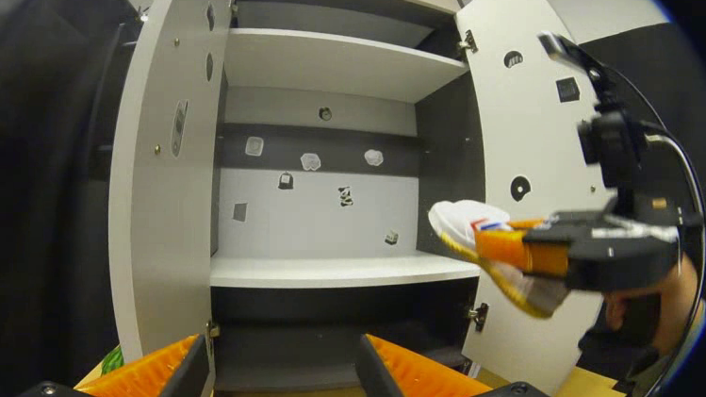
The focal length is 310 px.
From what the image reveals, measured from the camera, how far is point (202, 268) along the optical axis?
0.292 meters

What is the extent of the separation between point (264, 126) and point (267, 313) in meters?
0.473

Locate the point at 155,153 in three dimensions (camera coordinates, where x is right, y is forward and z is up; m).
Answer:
(-0.120, 0.154, 0.033)

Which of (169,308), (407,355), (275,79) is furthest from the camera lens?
(275,79)

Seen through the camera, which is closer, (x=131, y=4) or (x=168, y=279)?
(x=168, y=279)

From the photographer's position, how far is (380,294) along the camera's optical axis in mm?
693

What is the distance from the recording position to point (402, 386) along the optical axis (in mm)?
97

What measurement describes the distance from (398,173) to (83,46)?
0.982 metres

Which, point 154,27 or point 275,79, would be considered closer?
point 154,27

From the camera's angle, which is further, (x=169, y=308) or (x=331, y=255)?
(x=331, y=255)

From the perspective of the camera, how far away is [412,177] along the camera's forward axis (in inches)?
30.43

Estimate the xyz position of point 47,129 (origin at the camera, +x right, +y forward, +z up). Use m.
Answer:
(-0.704, 0.416, 0.204)

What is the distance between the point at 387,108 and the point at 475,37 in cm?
32.6

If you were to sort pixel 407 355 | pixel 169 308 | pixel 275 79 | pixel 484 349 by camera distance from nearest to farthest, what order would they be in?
pixel 407 355 < pixel 169 308 < pixel 484 349 < pixel 275 79

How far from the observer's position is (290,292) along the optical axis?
0.614 metres

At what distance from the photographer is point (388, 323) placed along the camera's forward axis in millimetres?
626

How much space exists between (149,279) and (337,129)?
1.990ft

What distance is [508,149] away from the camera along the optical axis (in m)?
0.435

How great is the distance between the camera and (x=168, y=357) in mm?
98

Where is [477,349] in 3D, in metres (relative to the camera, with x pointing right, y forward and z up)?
(0.231, 0.426, -0.281)

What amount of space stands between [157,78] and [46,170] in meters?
0.665

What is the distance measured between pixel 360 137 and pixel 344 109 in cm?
8.4

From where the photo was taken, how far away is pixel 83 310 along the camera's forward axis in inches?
21.70
